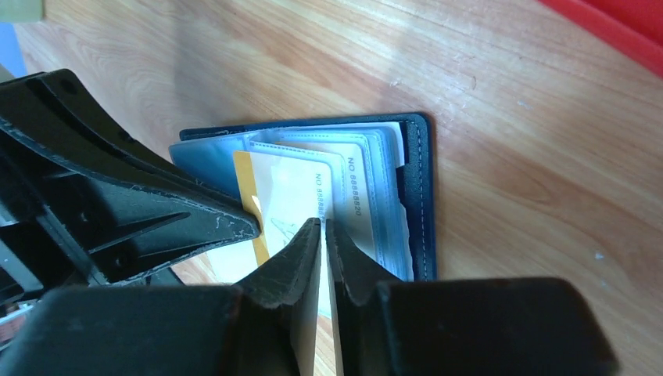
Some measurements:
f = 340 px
From the viewpoint of this photo, the point at (638,185) is 9 cm away.
The photo places the point at (635,342) at a depth of 10 cm.
The 3D distance between the point at (635,342) and the point at (124,53) comes to 33 cm.
The distance from the camera to the point at (64,48) comes out to 34 cm.
